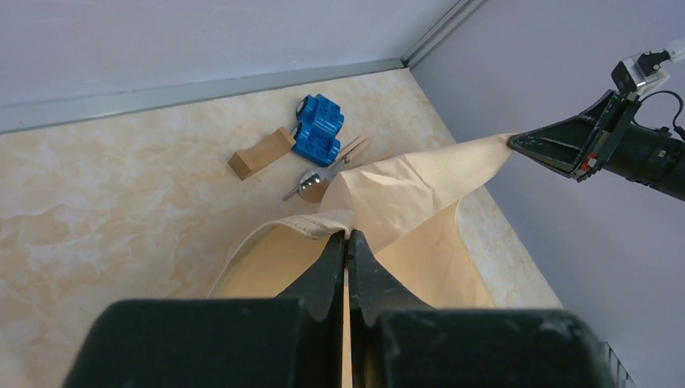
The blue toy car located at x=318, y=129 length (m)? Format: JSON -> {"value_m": 0.09}
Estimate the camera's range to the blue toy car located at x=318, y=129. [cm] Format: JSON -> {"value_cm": 43}
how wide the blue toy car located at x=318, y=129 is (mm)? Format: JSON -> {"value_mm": 54}
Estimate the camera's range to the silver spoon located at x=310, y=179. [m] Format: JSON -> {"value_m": 0.42}
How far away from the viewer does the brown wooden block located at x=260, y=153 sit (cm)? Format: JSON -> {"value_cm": 38}
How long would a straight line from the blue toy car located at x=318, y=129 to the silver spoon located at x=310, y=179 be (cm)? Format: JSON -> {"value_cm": 6}
